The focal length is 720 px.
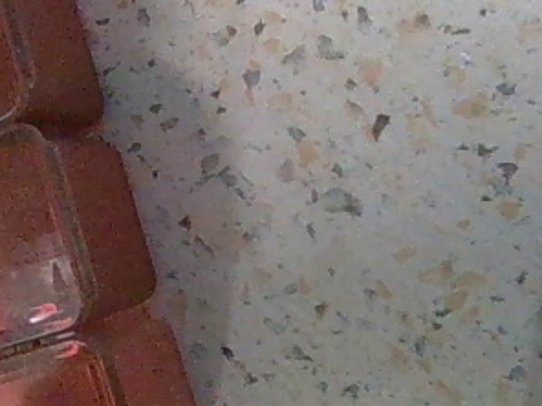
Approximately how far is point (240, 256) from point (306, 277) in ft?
0.034

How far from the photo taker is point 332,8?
0.331 ft

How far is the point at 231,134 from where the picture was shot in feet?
0.350

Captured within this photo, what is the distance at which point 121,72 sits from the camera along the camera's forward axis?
11.2 centimetres

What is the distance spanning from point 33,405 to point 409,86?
0.215 ft

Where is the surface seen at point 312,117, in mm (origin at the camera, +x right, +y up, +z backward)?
(6, 12, -103)

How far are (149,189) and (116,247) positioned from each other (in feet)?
0.046

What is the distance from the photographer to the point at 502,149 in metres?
0.094

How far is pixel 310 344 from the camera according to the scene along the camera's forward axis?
0.104m

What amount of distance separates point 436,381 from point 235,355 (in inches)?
1.16

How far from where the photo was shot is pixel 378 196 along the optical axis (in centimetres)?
10.0

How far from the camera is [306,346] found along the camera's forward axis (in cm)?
10.4

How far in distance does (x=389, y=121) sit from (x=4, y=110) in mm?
52

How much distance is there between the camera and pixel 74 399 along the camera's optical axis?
9.1 cm

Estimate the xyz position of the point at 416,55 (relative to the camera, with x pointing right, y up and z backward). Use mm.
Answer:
(20, 20, -98)

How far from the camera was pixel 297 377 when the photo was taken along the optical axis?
10.5 centimetres

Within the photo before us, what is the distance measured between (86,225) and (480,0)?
0.060 m

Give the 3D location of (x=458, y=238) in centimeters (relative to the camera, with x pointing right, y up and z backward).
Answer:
(2.5, -0.5, -9.7)
